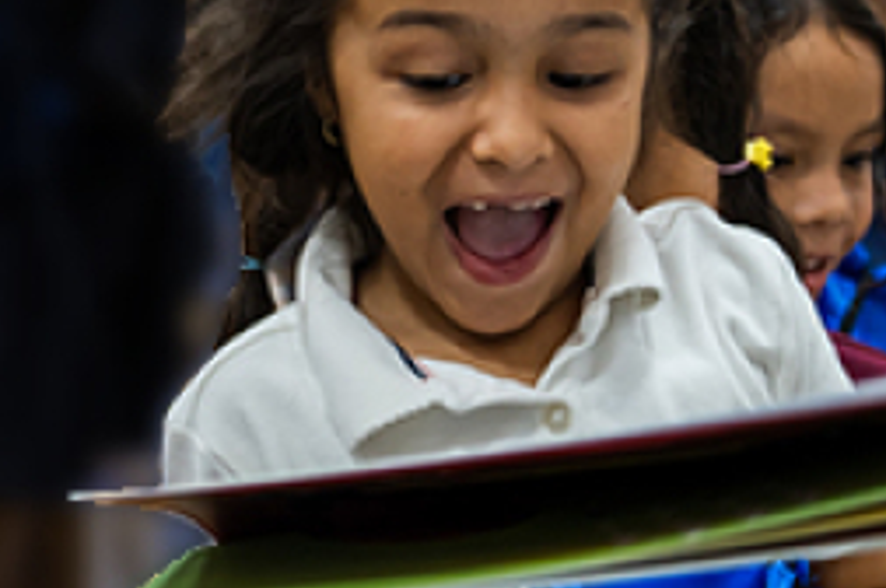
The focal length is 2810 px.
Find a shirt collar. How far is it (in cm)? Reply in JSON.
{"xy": [379, 358], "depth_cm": 97.8}
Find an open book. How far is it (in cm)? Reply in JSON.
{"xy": [646, 502], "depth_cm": 80.6}
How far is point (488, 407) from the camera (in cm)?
97.8
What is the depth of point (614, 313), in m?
1.012
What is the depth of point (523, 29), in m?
0.938
